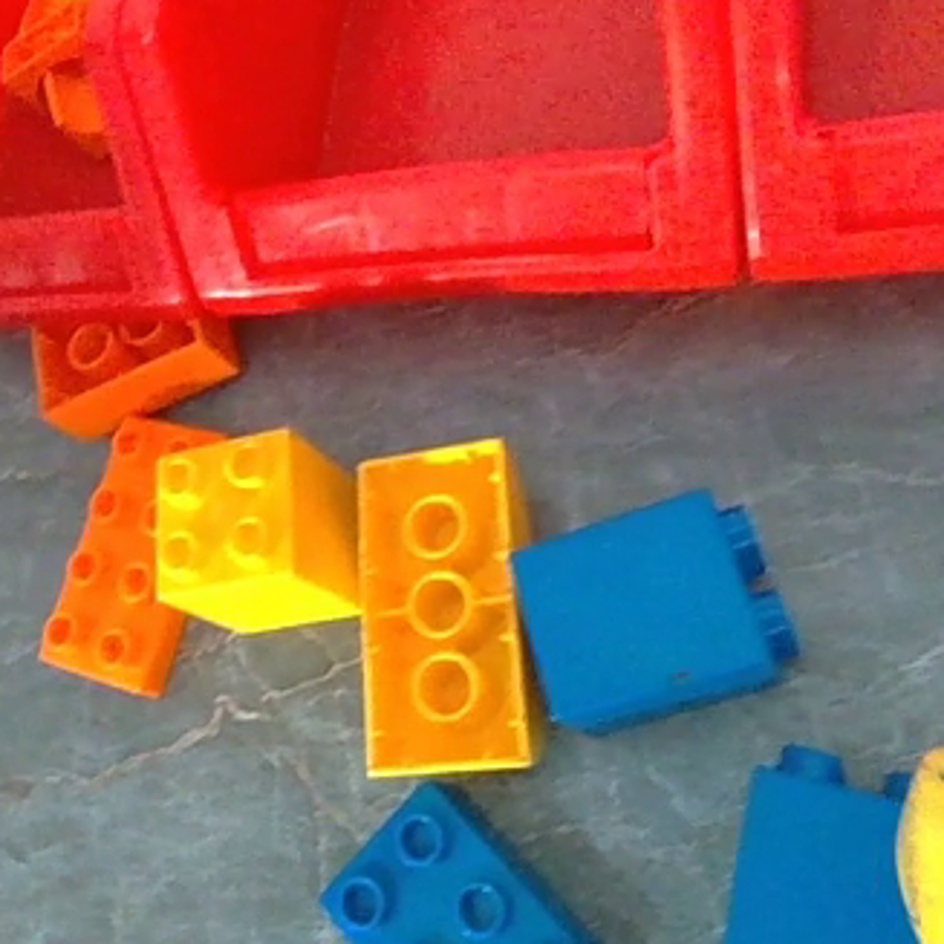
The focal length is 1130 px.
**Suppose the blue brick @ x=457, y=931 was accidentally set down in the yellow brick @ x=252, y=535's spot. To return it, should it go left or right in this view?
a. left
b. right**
b

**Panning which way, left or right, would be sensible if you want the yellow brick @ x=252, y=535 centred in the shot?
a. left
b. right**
a

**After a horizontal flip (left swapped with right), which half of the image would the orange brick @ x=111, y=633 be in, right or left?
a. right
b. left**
a

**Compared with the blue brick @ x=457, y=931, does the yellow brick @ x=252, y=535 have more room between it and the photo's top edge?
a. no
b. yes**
a

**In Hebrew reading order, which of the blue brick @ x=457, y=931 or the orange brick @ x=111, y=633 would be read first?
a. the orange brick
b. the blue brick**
b

